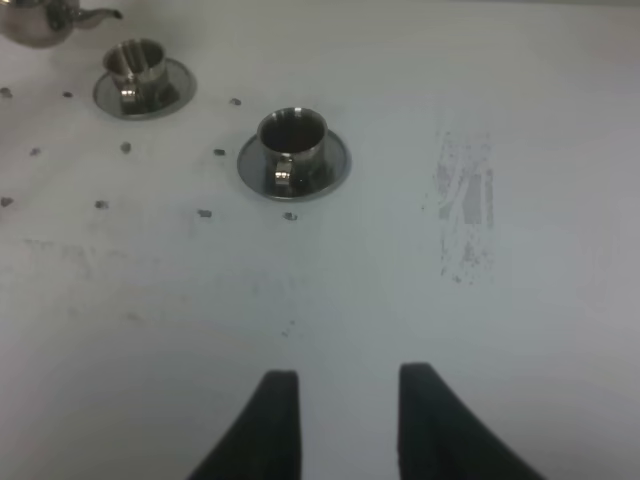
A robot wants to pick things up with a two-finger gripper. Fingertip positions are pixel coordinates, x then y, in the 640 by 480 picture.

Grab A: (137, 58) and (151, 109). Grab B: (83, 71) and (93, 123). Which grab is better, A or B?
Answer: A

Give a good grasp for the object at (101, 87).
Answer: [[101, 105], [189, 79]]

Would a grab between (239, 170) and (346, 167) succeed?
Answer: Yes

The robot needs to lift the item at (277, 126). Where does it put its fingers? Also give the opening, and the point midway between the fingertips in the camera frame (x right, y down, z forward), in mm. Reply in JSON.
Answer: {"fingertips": [[241, 160], [343, 150]], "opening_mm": 89, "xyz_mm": [-22, -77, 518]}

